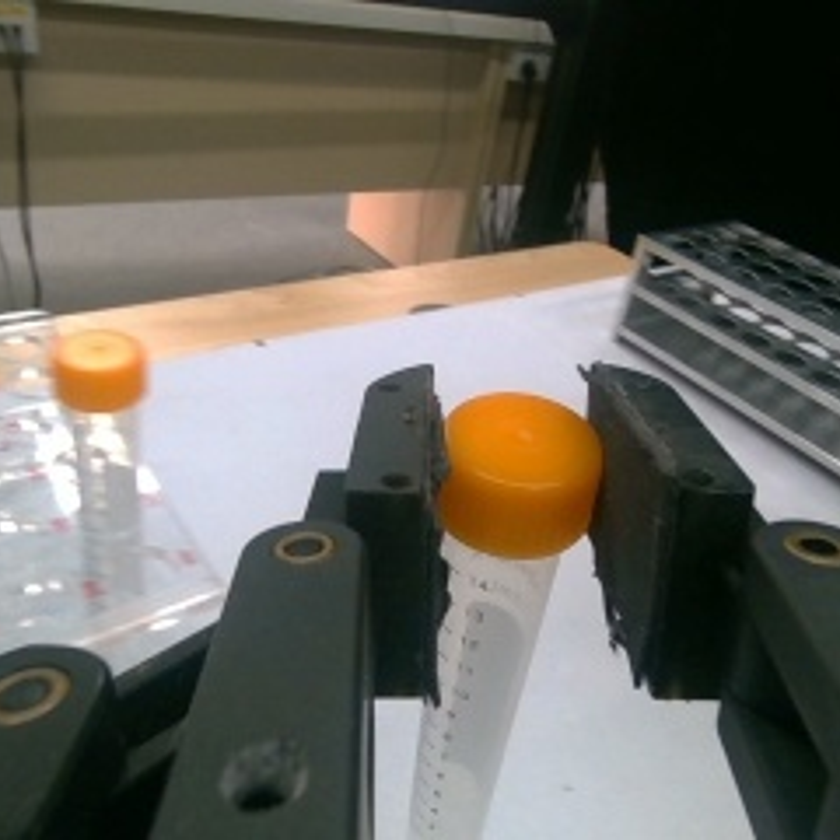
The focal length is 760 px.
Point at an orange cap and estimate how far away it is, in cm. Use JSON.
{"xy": [519, 491], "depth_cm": 9.6}
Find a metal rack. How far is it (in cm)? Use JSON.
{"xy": [708, 288], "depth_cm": 47.4}
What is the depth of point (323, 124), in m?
1.580
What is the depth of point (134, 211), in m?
2.277
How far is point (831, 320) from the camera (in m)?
0.396
